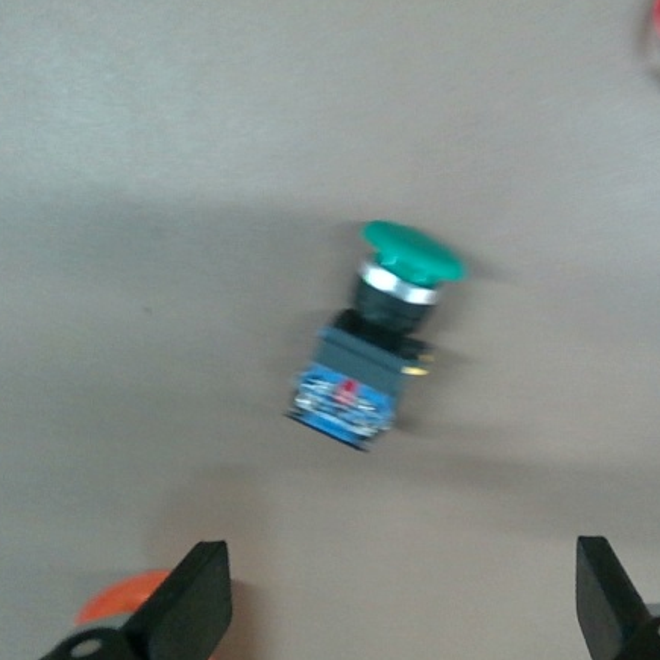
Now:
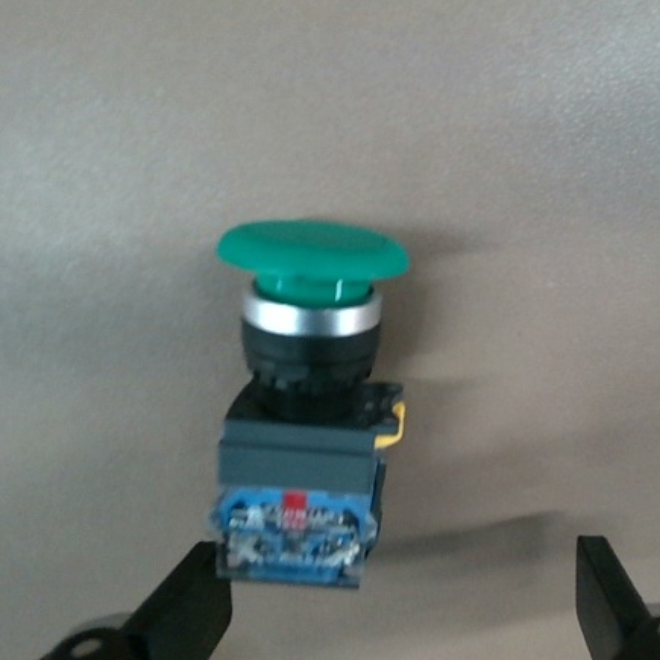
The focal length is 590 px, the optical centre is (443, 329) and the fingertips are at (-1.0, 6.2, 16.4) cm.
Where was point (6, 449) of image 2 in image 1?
[176, 297]
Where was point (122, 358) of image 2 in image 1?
[269, 269]
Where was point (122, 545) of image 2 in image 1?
[220, 381]
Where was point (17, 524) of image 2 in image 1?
[163, 345]
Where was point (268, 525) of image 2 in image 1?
[328, 395]
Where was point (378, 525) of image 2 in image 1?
[393, 420]
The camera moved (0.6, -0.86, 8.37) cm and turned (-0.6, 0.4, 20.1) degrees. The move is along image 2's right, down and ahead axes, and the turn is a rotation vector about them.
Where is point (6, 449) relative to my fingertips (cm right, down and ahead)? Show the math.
In image 1: (176, 297)
Lens distortion: small
With the camera's turn undone = (176, 297) rotated by (0.6, -0.4, -20.1) degrees = (175, 386)
Parallax in x = 175 - 6 = 169 px
Pixels from centre = 175 - 443 = -268 px
Depth = (focal length * move right - pixels from centre * move ahead) / parallax = (590 * 0.6 - (-268) * 8.37) / 169 = (354 - (-2243.16)) / 169 = 2597.16 / 169 = 15.4 cm
Right of the camera ≈ -11.6 cm
Down from the camera ≈ 3.2 cm
Offset = (right, down, depth) - fingertips = (-11.6, 3.2, 15.4) - (-1.0, 6.2, 16.4) = (-10.6, -3.0, -1.0) cm
Would closing now pinch that exact spot? no
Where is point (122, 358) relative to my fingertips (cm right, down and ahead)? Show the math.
In image 1: (269, 269)
Lens distortion: small
With the camera's turn undone = (269, 269) rotated by (0.6, -0.4, -20.1) degrees = (253, 327)
Parallax in x = 253 - 122 = 131 px
Pixels from centre = 253 - 443 = -190 px
Depth = (focal length * move right - pixels from centre * move ahead) / parallax = (590 * 0.6 - (-190) * 8.37) / 131 = (354 - (-1590.3)) / 131 = 1944.3 / 131 = 14.8 cm
Right of the camera = (x - centre x) * depth / focal length = (122 - 443) * 14.8 / 590 = -8.1 cm
Down from the camera = (y - centre y) * depth / focal length = (358 - 329) * 14.8 / 590 = 0.7 cm
Offset = (right, down, depth) - fingertips = (-8.1, 0.7, 14.8) - (-1.0, 6.2, 16.4) = (-7.1, -5.5, -1.6) cm
Would closing now pinch that exact spot? no
